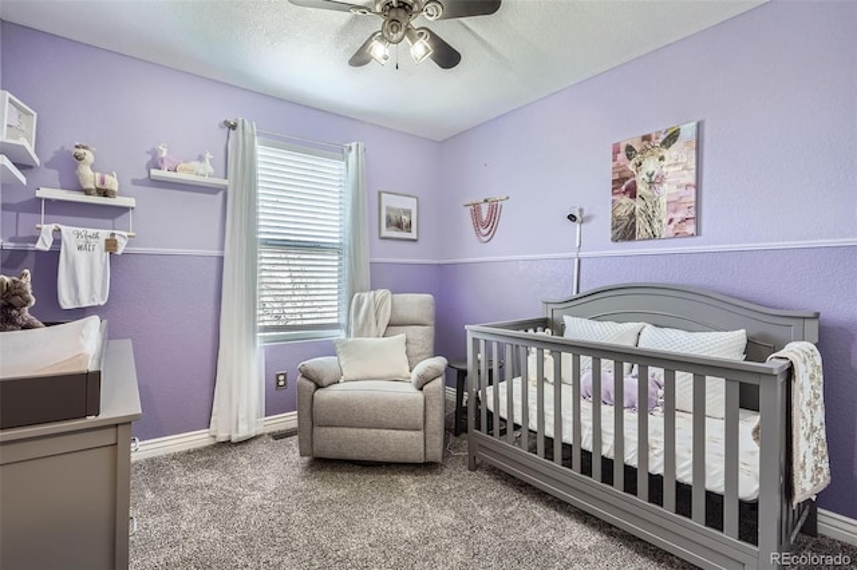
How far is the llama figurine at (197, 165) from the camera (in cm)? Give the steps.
Edges: (176, 165), (214, 171)
True size: about 24.5 cm
Size in the image = sqrt((214 - 176)^2 + (171 - 165)^2) = 38 px
Focal length: about 410 px
Distance from the camera = focal length * true size / size in the image = 410 * 24.5 / 38 = 264.3 cm
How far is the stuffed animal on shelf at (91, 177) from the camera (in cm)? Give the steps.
Edges: (72, 150), (116, 196)
True size: about 35.2 cm
Size in the image = sqrt((116 - 72)^2 + (196 - 150)^2) = 64 px
Distance from the camera = focal length * true size / size in the image = 410 * 35.2 / 64 = 225.5 cm
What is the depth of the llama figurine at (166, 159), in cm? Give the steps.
Edges: (165, 143), (165, 171)
True size: about 16.9 cm
Size in the image = 171 - 143 = 28 px
Distance from the camera = focal length * true size / size in the image = 410 * 16.9 / 28 = 247.5 cm
